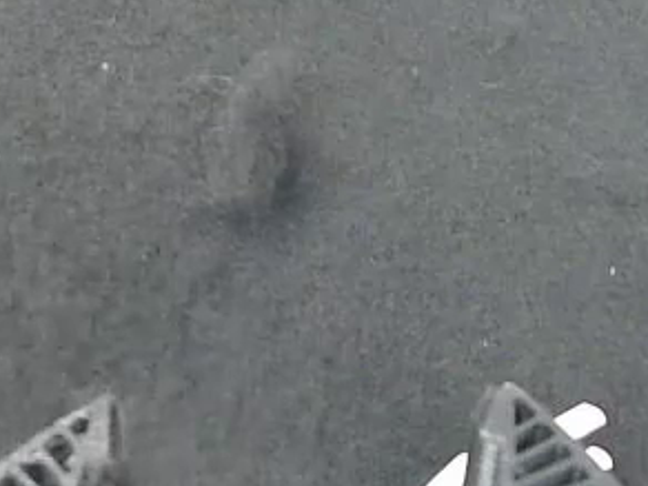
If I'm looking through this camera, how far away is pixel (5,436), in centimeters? 19.3
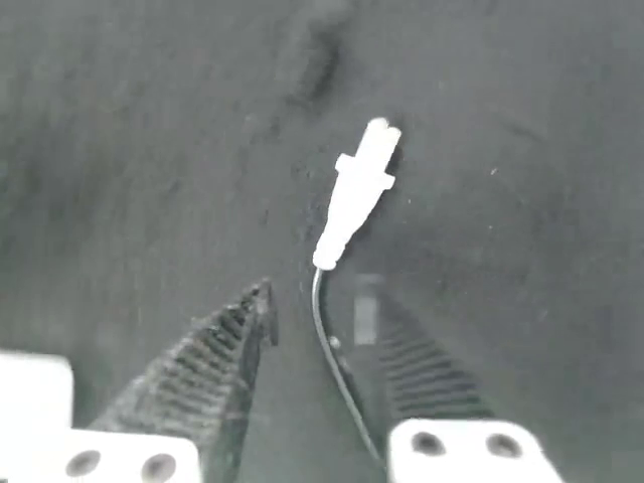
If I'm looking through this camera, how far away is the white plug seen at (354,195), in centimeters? 16.4
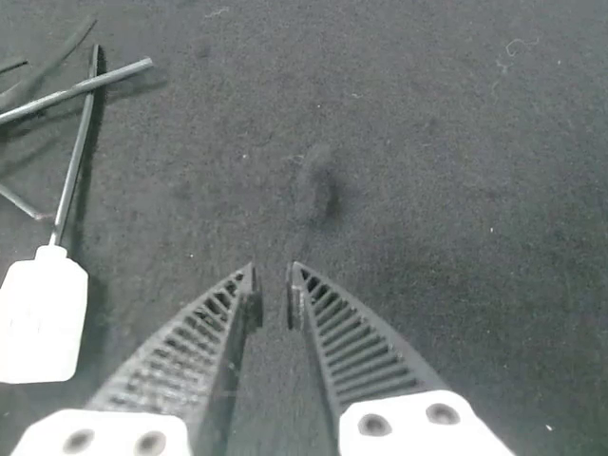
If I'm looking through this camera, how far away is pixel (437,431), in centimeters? 7.5
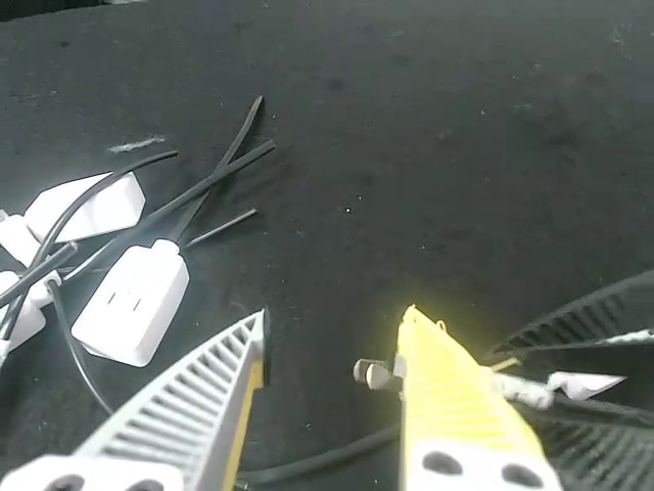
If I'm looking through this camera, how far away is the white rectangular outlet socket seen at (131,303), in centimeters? 19.3
